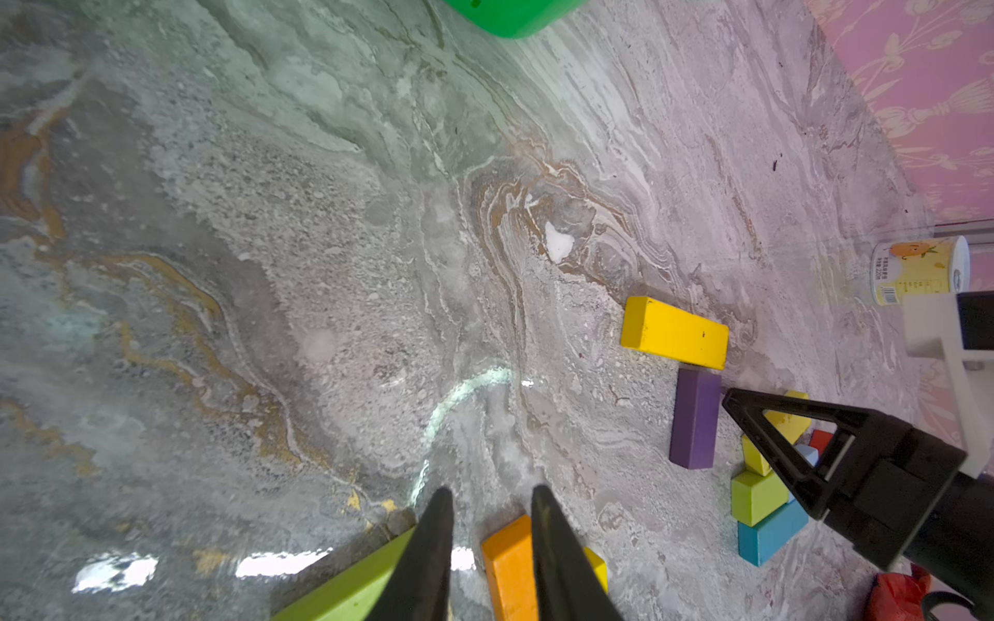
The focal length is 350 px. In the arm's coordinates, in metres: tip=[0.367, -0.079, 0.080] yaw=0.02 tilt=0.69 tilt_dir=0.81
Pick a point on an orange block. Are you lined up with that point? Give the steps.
Orange block: at (508, 570)
Spot straight below the gripper: (416, 428)
Error right in the picture ≈ 0.038 m
Error up in the picture ≈ -0.064 m
Picture right, in the arm's axes = (cos(yaw), sin(yaw)) = (cos(0.02), sin(0.02)) = (1.000, 0.020)
Picture up, in the arm's axes = (-sin(yaw), cos(yaw)) = (-0.020, 1.000)
Move = error right × picture right + error up × picture up = 0.038 × (1.000, 0.020) + (-0.064) × (-0.020, 1.000) = (0.039, -0.063) m
Target = tip + move = (0.367, -0.079) + (0.039, -0.063) = (0.406, -0.142) m
Length of the move = √(0.039² + (-0.063)²) = 0.074 m
Lined up (within 0.02 m)? 0.074 ≥ 0.02, so no
